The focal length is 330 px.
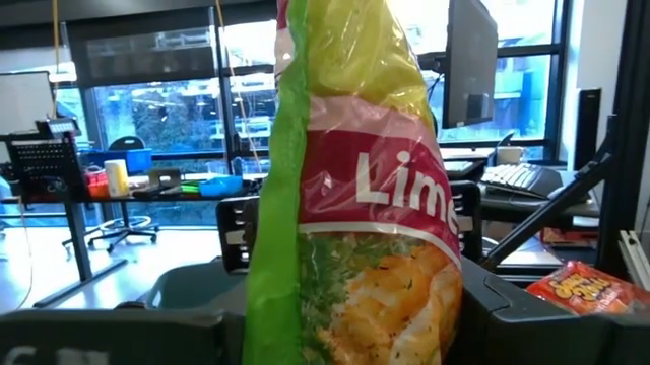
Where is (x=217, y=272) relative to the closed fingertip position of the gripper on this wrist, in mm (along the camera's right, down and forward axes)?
(-195, 127, 441)

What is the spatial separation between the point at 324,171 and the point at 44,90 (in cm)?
416.2

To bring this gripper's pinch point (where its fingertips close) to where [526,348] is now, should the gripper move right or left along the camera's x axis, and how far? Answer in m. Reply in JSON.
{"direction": "right", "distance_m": 0.019}

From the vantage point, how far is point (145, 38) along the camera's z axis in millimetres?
3151

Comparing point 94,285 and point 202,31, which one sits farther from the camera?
point 202,31

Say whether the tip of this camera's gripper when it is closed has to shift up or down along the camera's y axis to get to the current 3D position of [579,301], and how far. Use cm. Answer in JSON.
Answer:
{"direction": "down", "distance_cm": 13.1}

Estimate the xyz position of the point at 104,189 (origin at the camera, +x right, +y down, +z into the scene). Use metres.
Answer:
(-1.412, 0.022, 2.057)

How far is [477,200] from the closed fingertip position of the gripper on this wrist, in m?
0.140

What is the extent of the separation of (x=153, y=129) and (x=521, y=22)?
11.971 feet

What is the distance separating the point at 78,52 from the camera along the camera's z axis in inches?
127.20

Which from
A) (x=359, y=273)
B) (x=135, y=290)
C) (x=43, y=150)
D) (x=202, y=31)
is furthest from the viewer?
(x=202, y=31)

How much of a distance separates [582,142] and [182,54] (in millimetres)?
3522

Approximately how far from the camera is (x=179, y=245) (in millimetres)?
3290

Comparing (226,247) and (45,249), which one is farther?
(45,249)

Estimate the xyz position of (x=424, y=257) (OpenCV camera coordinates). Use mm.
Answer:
(19, 14, 64)

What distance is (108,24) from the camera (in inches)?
124.30

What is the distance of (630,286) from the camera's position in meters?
0.447

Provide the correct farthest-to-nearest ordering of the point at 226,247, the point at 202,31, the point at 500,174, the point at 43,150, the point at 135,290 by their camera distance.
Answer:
the point at 202,31 > the point at 135,290 > the point at 43,150 > the point at 500,174 > the point at 226,247

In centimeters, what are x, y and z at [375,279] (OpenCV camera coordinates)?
(0.9, 1.7, 6.0)

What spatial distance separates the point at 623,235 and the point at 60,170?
2526mm

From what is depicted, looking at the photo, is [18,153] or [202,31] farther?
[202,31]

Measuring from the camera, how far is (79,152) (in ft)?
6.628

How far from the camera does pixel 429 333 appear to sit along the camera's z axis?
0.060m

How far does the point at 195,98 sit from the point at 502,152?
2844mm

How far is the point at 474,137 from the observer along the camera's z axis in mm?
3001

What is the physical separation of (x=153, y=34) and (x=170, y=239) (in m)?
2.053

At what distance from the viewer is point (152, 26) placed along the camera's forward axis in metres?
3.121
